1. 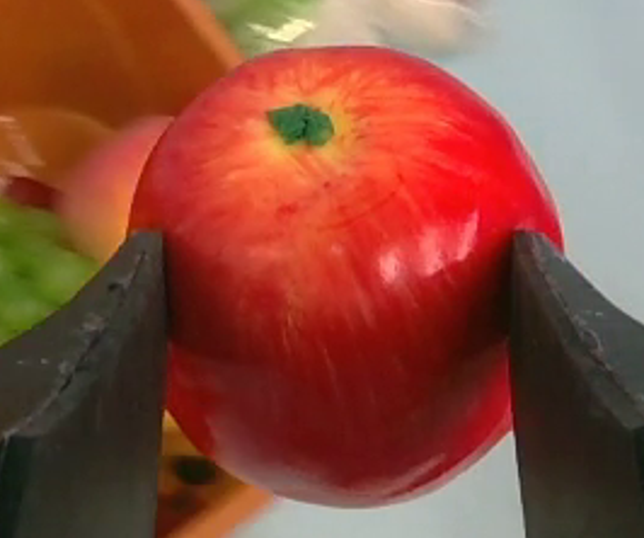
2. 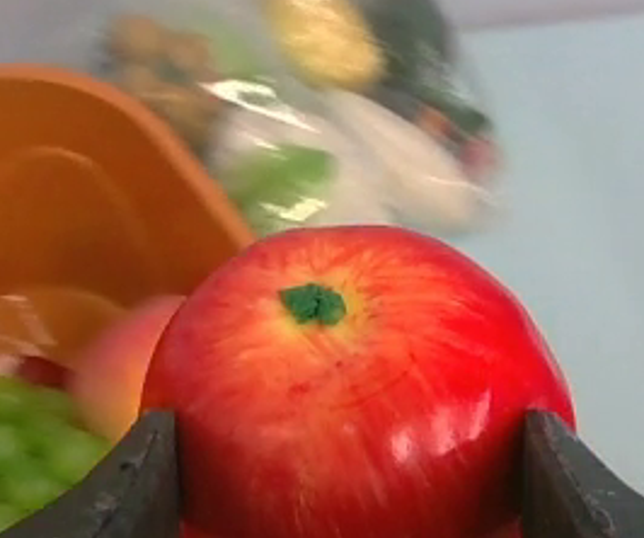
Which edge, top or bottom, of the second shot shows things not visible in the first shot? Top.
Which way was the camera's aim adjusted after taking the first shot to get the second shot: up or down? Up.
